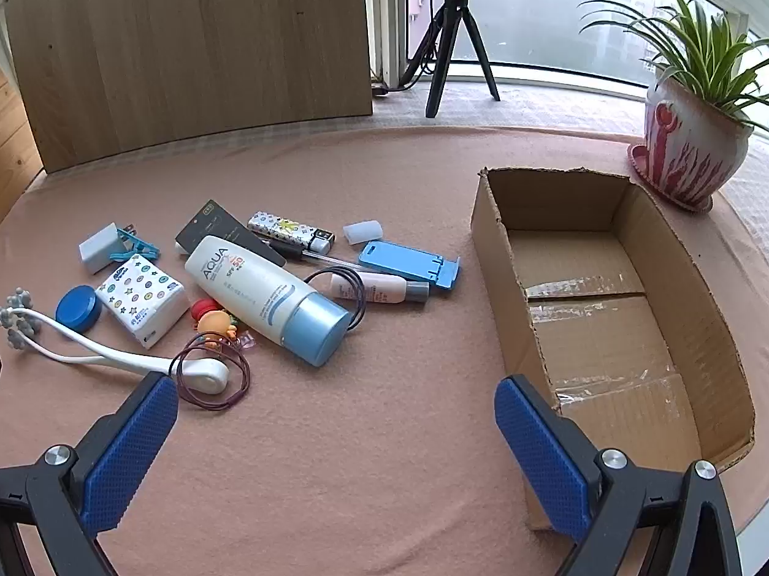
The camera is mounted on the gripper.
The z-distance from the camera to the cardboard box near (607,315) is 24.4 cm.
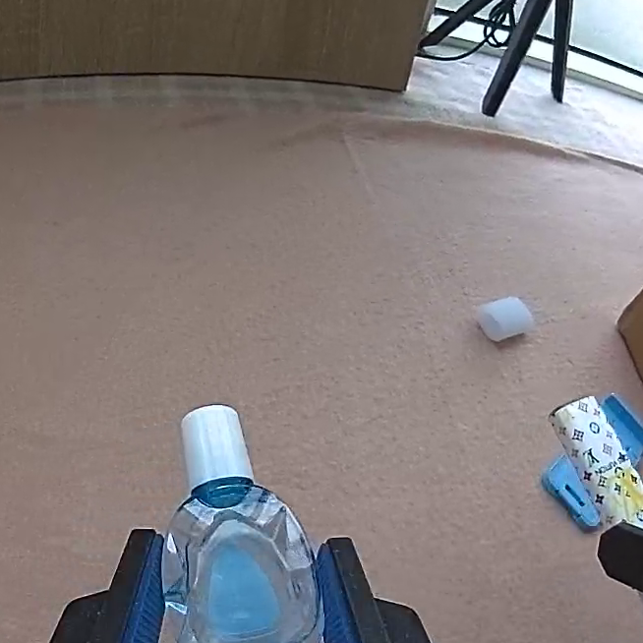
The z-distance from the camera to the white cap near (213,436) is 12.3 cm.
